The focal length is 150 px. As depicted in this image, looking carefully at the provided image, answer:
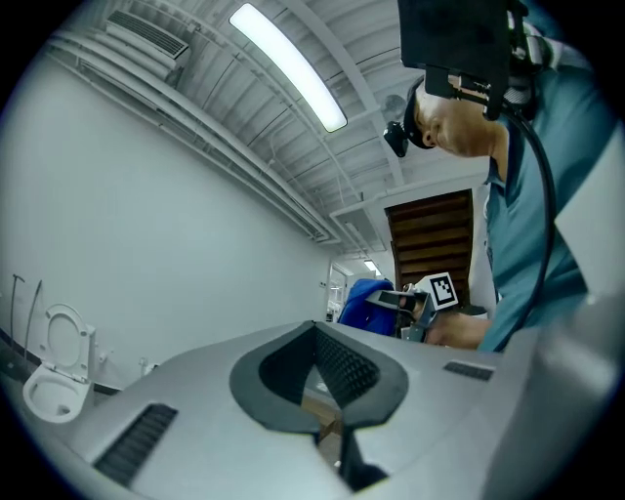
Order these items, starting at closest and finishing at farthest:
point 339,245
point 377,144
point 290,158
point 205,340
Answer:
point 205,340
point 377,144
point 290,158
point 339,245

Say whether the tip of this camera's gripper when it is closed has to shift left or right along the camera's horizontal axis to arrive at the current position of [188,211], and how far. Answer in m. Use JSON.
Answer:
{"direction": "left", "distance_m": 1.252}

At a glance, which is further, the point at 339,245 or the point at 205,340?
the point at 339,245

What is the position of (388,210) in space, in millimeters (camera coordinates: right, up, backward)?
(1262, 665, -2224)

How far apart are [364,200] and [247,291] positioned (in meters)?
2.108

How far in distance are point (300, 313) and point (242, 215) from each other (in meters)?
1.768

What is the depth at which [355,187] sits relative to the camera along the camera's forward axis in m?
2.016

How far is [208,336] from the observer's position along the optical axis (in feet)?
3.854

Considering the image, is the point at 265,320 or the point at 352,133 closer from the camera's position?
the point at 352,133

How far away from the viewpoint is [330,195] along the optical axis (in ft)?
7.316

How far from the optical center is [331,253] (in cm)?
359.5

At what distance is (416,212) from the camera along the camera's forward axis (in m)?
2.125

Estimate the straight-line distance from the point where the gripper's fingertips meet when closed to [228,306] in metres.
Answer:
1.694

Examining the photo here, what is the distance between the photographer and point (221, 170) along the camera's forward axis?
154.0cm

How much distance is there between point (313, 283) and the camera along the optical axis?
2.793 meters

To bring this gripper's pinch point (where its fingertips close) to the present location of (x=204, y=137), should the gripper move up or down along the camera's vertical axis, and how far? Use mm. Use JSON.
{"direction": "up", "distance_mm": 1176}

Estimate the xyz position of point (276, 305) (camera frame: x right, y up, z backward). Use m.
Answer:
(-0.492, -0.773, -1.983)

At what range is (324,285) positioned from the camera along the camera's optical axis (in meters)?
3.106

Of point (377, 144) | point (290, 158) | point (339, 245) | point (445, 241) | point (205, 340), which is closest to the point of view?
point (205, 340)

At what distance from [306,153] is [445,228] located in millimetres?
2583

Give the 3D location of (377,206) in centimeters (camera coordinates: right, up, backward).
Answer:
(103.0, 69.2, -214.2)

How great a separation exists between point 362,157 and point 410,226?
58.42 inches

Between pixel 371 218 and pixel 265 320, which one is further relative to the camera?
pixel 371 218

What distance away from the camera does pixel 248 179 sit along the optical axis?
170.8 cm

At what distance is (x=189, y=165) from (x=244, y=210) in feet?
2.793

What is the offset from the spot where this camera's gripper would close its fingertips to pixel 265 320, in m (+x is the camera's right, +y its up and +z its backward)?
(-0.617, -0.868, -1.667)

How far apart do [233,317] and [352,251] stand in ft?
10.053
